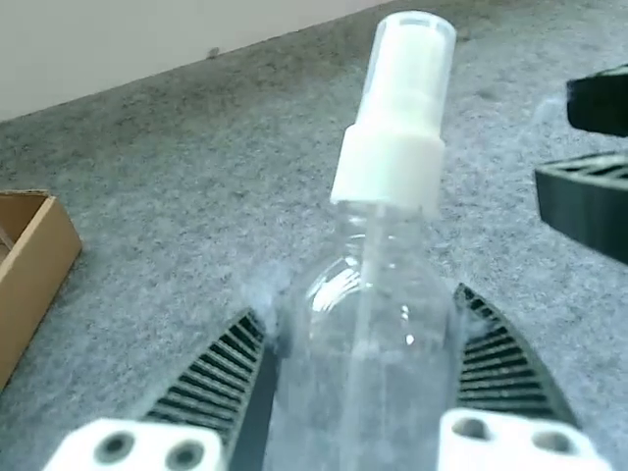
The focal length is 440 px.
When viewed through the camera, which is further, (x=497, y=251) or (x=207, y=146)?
(x=207, y=146)

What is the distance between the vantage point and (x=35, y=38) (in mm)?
359

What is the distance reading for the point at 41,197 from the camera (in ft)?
0.81

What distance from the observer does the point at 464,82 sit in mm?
407

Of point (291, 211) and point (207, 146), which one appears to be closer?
point (291, 211)

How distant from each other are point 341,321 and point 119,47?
15.75 inches

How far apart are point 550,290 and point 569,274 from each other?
1.8 centimetres

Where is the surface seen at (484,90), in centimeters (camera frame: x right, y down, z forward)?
(15.1, -12.7, 39.5)

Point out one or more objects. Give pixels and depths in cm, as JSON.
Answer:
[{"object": "bottle", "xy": [367, 335], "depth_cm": 9.2}]

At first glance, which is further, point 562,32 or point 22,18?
point 562,32

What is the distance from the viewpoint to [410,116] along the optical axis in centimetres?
9.1

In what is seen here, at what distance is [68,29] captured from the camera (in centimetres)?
36.9

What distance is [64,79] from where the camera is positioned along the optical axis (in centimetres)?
39.0

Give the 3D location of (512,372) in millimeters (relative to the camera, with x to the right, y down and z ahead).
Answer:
(41, 28, 91)

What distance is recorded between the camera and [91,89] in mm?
407

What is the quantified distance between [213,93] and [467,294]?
0.36m

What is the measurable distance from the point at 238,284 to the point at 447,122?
0.22m

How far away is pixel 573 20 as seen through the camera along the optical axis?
0.50 metres
